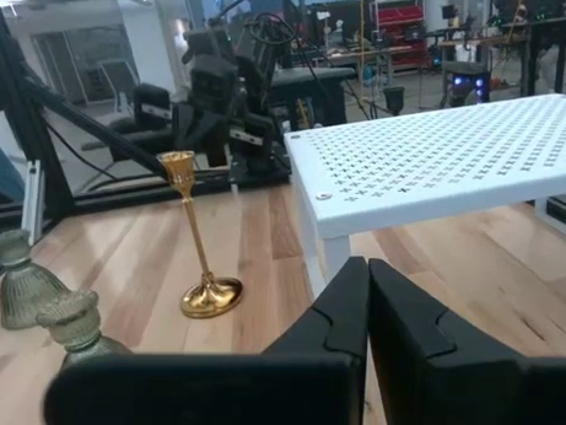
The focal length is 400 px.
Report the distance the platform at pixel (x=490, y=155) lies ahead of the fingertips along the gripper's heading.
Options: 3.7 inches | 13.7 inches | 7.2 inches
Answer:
7.2 inches
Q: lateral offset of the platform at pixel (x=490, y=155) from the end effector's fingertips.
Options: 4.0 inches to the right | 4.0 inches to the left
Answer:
4.0 inches to the right
